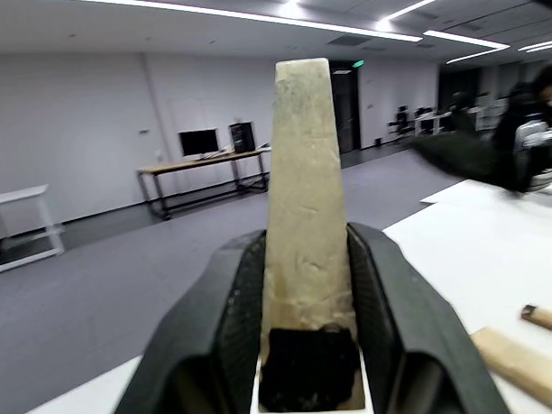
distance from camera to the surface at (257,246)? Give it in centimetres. ~7.9 centimetres
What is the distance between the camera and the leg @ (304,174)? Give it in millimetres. ~98 millimetres
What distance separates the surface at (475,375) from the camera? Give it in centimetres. ~4.1 centimetres
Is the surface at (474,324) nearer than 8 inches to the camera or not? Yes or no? No
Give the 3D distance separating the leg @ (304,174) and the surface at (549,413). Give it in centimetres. ~33.4 centimetres
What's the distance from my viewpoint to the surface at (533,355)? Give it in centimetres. ~26.8 centimetres
